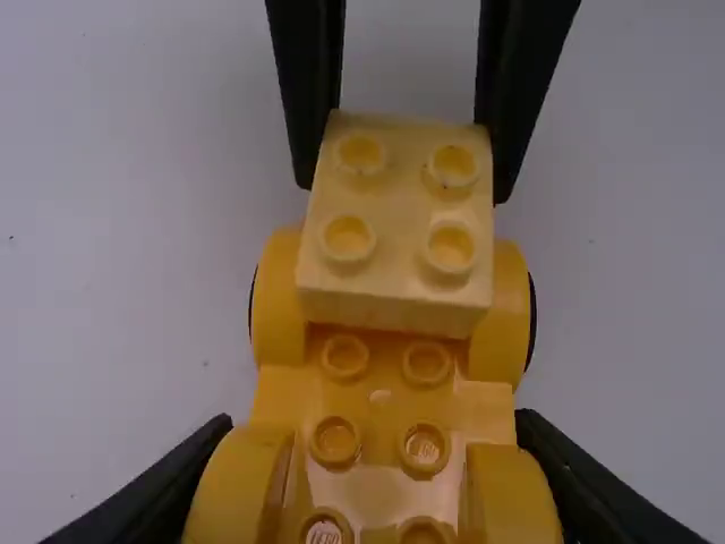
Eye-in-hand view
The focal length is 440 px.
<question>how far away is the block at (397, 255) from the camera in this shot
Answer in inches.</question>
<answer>around 2.9 inches</answer>
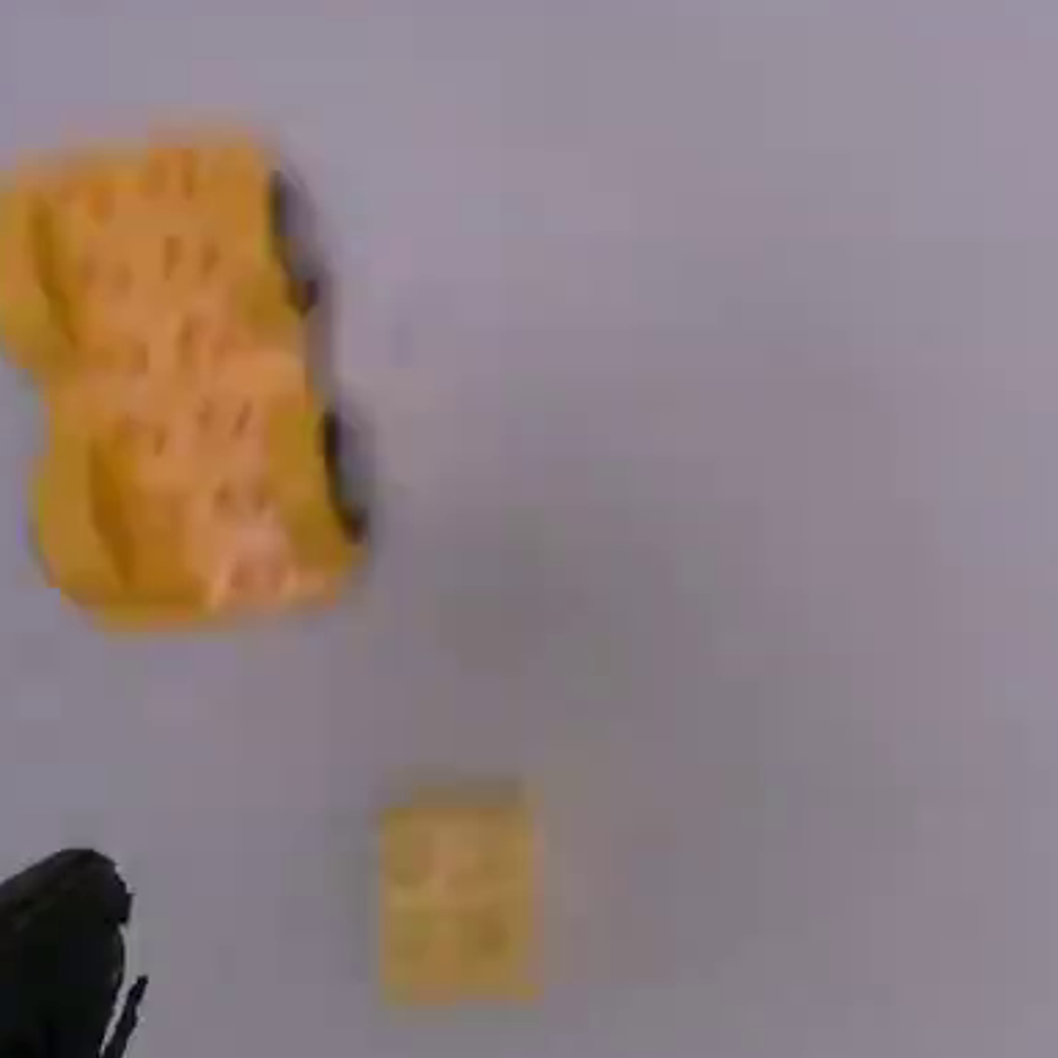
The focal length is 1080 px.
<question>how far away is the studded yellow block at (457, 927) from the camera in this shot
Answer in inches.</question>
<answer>around 8.7 inches</answer>
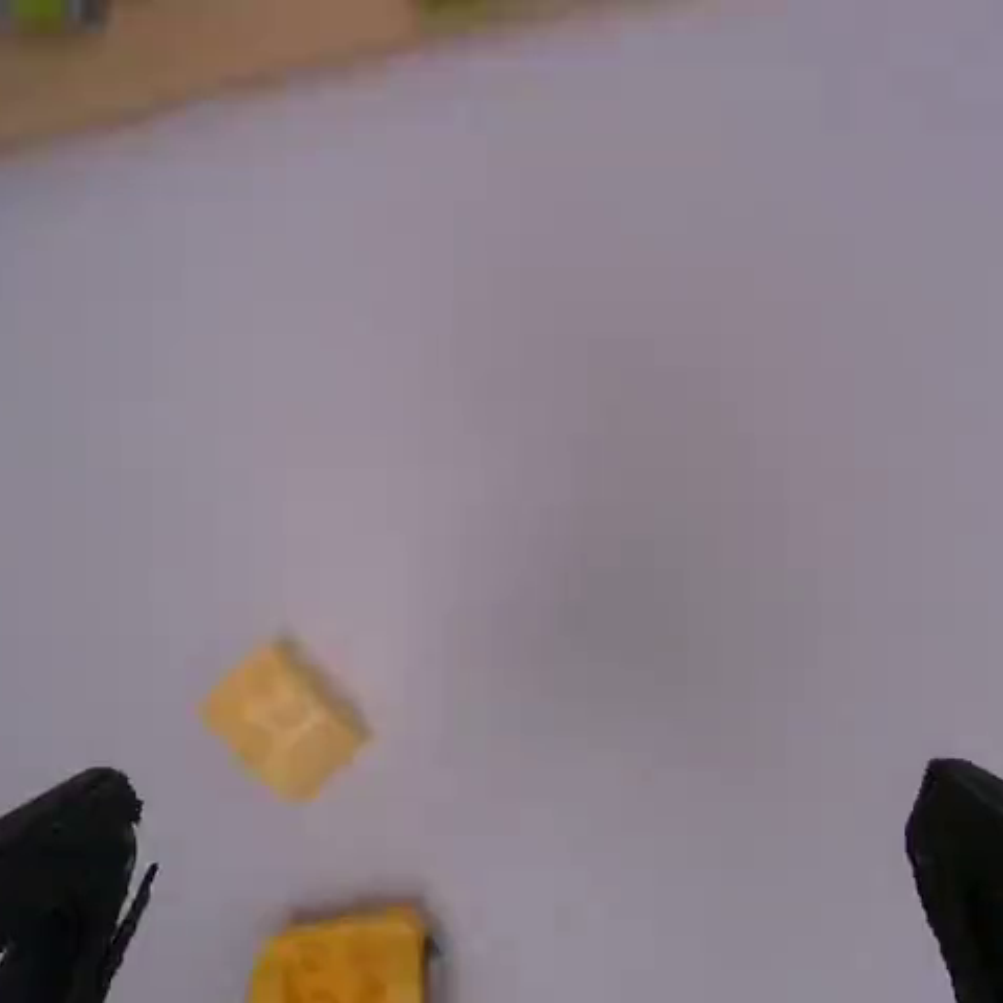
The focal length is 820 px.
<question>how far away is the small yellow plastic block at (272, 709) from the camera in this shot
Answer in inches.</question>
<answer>around 10.9 inches</answer>
